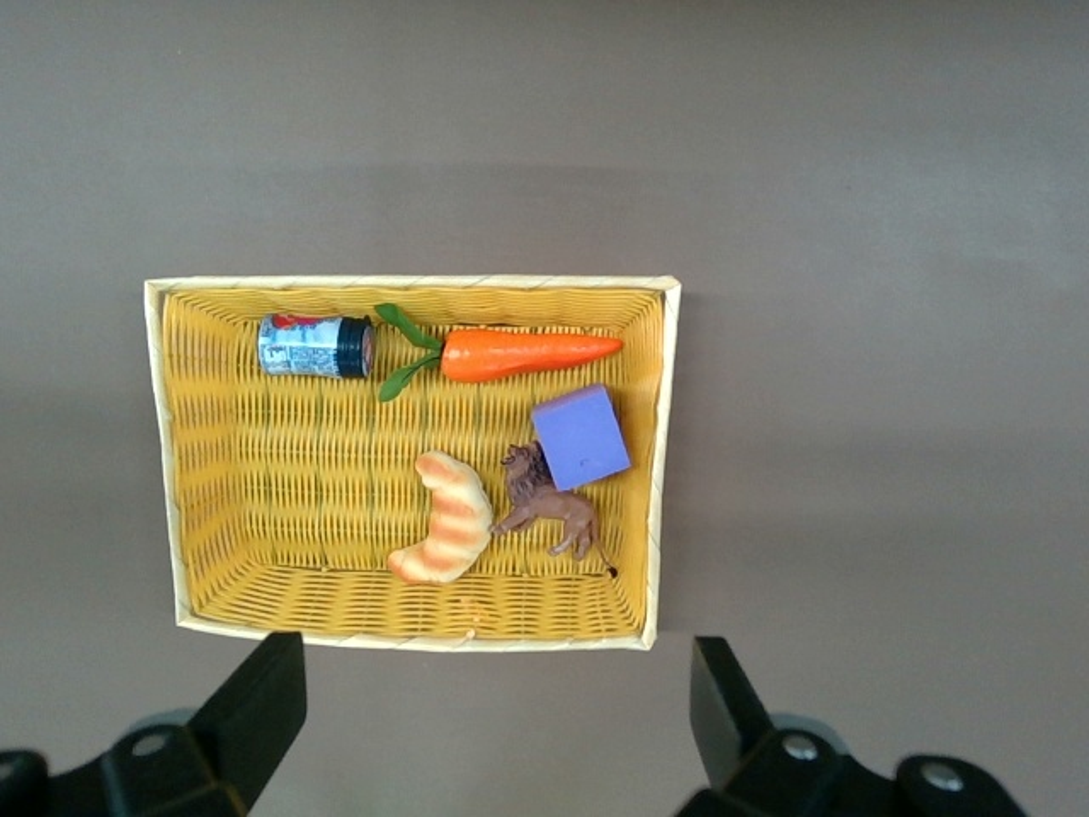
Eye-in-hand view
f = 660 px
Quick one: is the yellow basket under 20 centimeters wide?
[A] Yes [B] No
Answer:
B
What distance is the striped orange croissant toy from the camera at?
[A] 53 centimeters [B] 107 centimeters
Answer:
A
